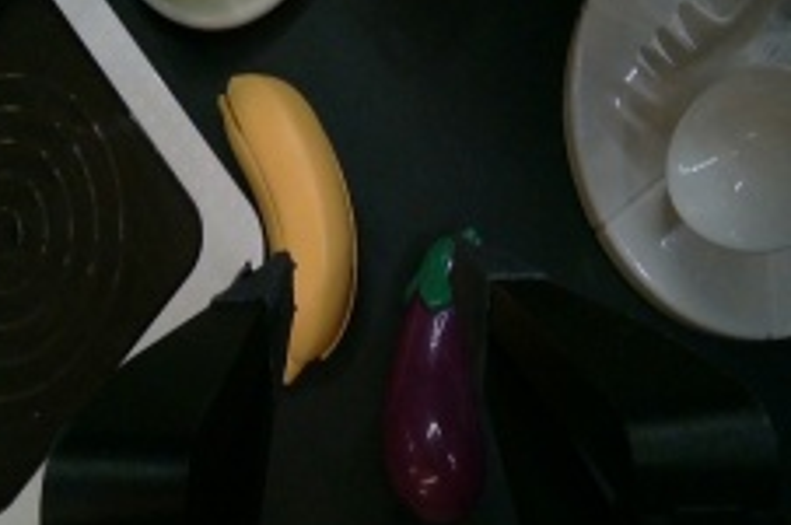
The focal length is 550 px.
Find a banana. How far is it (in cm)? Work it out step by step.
Position in the image: (295, 176)
Edge pixels: (263, 229), (351, 208)
Span in the image = sqrt((351 - 263)^2 + (229 - 208)^2) = 90 px
Physical span: about 3.4 cm
Depth = focal length * physical span / span in the image = 550 * 3.4 / 90 = 20.8 cm
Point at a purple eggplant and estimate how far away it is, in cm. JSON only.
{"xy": [435, 428], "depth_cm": 19.0}
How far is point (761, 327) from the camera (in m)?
0.211
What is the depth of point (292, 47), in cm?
24.1
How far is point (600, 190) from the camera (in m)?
0.220
